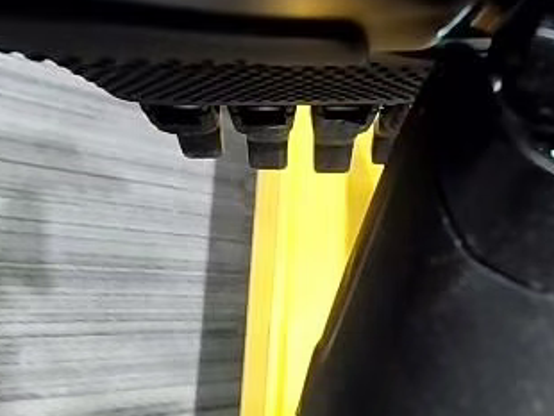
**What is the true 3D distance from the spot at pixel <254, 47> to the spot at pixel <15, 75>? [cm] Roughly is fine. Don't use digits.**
sixty-one centimetres

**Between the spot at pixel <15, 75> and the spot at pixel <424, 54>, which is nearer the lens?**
the spot at pixel <424, 54>

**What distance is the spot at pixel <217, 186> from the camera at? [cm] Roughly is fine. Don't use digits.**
seventy-four centimetres

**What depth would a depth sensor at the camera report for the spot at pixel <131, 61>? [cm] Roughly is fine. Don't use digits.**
eight centimetres

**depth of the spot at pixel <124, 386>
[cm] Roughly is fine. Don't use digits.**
sixty-six centimetres

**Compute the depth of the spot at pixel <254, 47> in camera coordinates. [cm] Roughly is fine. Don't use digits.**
six centimetres

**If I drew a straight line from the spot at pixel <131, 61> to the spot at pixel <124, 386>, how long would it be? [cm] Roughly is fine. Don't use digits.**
sixty-four centimetres

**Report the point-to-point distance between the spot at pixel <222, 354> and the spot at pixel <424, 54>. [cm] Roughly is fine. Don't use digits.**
seventy-one centimetres

